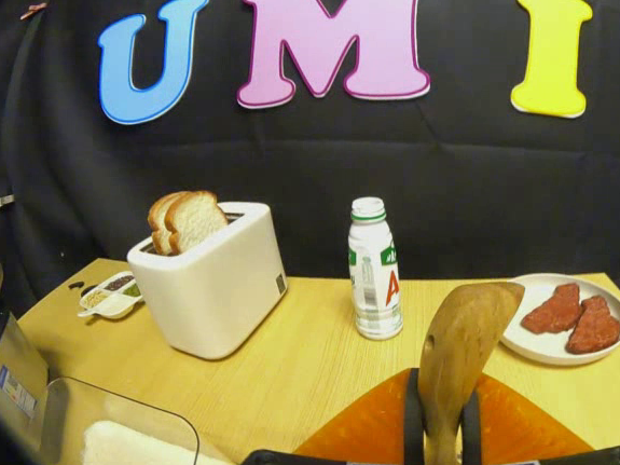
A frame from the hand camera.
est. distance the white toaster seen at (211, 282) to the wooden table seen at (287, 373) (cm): 15.8
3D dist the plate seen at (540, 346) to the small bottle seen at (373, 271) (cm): 24.1
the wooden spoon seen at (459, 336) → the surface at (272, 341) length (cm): 42.0
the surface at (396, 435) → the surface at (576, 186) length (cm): 70.6
